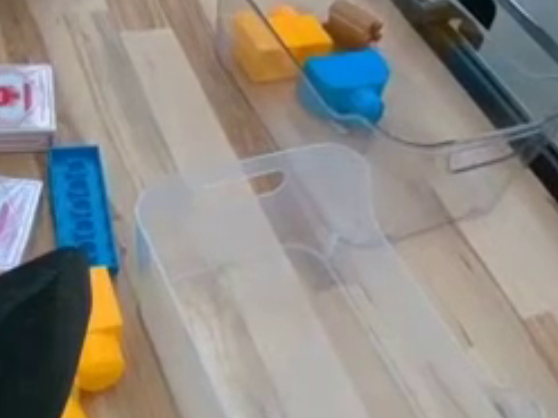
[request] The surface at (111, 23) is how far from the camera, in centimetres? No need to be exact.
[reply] Looks like 59 cm.
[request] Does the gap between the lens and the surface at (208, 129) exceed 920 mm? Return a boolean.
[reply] False
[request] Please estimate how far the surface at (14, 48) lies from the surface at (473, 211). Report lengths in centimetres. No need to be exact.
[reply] I get 36 cm.
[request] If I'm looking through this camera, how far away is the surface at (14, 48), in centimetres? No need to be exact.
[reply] Maybe 54 cm.
